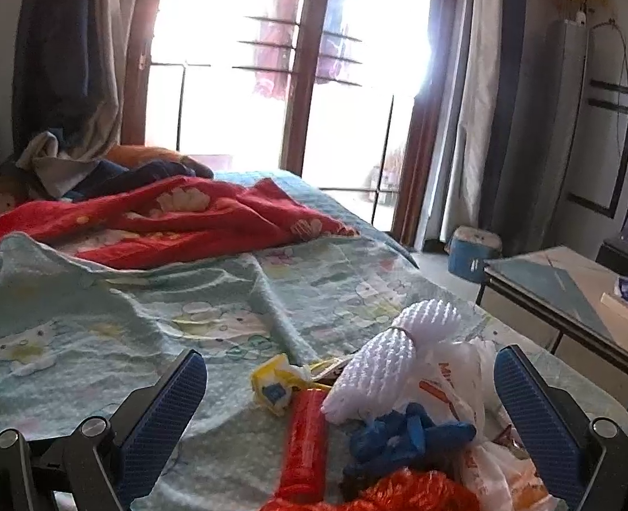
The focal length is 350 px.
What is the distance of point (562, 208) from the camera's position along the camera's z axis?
6.890 ft

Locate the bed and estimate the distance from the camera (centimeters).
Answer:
(76,307), 34.9 centimeters

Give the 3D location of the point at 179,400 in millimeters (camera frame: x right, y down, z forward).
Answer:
(-38, 39, 87)

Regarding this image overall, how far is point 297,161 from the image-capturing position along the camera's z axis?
1.789m

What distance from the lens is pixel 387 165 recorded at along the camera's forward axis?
210.9 cm

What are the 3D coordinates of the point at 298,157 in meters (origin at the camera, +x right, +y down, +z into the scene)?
(-0.086, -0.505, 1.779)

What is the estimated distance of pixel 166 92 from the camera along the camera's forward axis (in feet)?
4.639

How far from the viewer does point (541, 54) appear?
178.6cm

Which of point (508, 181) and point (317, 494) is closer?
point (317, 494)

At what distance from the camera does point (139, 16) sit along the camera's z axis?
1154 millimetres

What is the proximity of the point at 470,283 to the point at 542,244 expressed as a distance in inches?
29.99

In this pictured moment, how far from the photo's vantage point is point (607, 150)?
1.764 m

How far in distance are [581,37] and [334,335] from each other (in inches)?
101.74

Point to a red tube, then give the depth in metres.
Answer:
(303,445), 0.214 metres

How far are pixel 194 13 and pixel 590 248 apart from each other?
9.320ft

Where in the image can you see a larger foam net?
(381, 364)

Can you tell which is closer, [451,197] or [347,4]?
[347,4]

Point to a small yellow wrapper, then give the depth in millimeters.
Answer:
(275, 384), 277 millimeters

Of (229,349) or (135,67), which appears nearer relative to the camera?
(229,349)

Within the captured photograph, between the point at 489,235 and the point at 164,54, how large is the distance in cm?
203.3

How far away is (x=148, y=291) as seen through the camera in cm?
40.4
